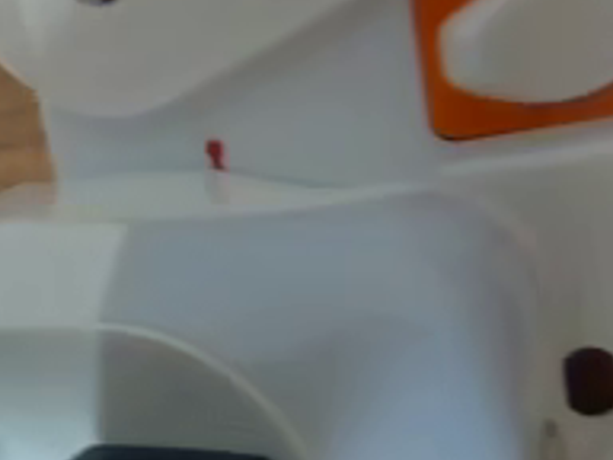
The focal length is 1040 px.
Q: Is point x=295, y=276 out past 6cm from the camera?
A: yes
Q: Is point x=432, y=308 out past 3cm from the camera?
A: yes
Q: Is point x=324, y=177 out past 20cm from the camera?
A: no
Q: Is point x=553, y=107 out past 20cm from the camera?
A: no
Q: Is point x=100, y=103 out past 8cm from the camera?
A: yes
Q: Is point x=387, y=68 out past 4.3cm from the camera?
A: yes
